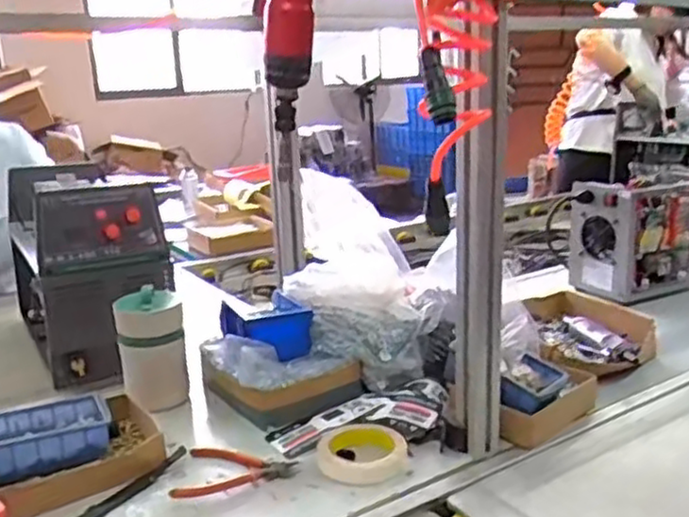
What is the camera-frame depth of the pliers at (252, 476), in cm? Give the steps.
Edge pixels: (168, 494), (297, 461)
Physical size across the line of sight ≈ 15.7 cm
Size in pixels = √((297 - 168)² + (494 - 461)²) = 133 px
Focal length ≈ 720 px
Depth = focal length × physical size / size in pixels = 720 × 15.7 / 133 = 85.0 cm
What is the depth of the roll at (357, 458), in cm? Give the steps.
Edge pixels: (315, 457), (408, 451)
Physical size across the line of sight ≈ 11.3 cm
Size in pixels = √((408 - 315)² + (457 - 451)²) = 93 px
Depth = focal length × physical size / size in pixels = 720 × 11.3 / 93 = 87.5 cm
